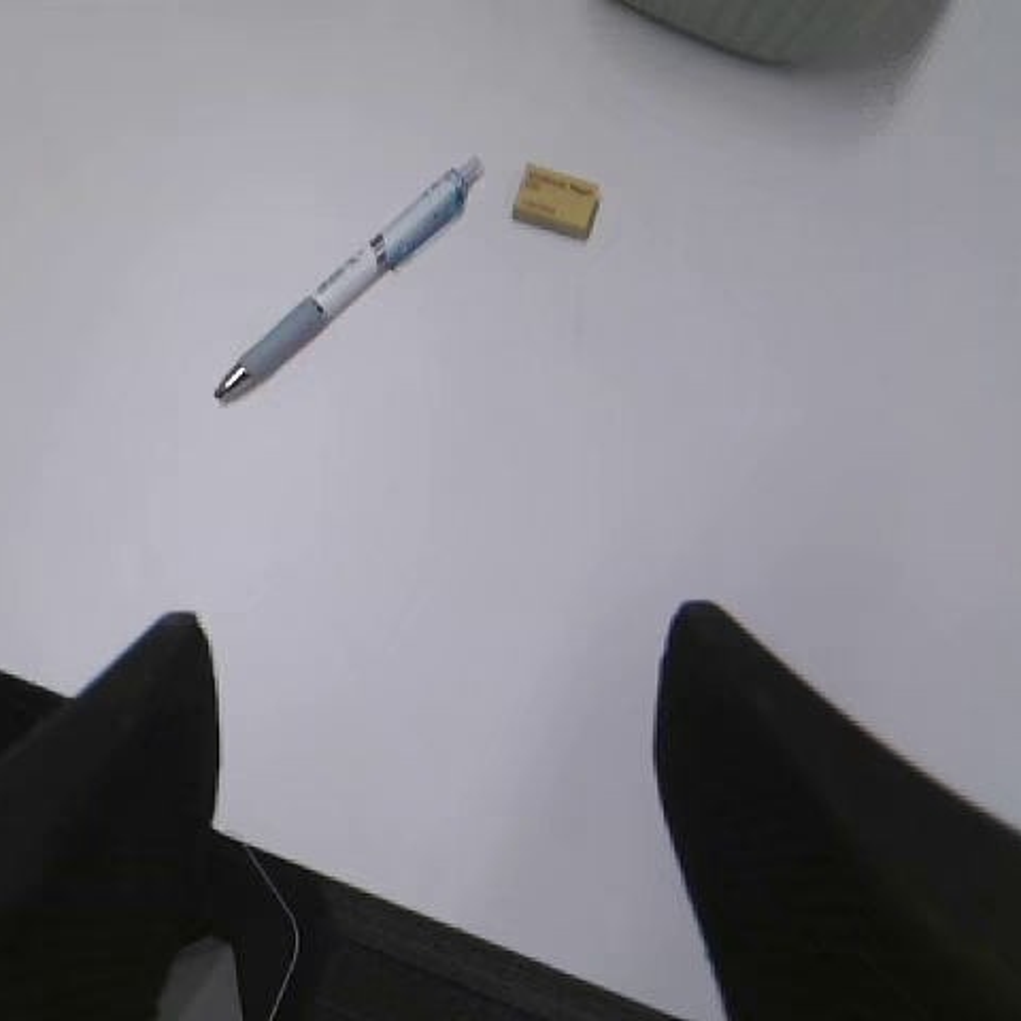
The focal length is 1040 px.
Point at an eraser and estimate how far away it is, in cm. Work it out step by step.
Pixel: (551, 201)
Edges: (519, 190), (594, 213)
Apparent size = sqrt((594 - 519)**2 + (213 - 190)**2) = 78 px
Actual size ~ 3.2 cm
Distance = focal length * actual size / apparent size = 1040 * 3.2 / 78 = 42.7 cm
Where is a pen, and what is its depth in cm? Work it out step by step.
Pixel: (439, 203)
Edges: (220, 398), (481, 167)
Apparent size = sqrt((481 - 220)**2 + (398 - 167)**2) = 349 px
Actual size ~ 14.4 cm
Distance = focal length * actual size / apparent size = 1040 * 14.4 / 349 = 42.9 cm
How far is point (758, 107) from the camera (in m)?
0.450
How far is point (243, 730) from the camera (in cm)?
39.3
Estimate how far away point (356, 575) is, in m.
0.405
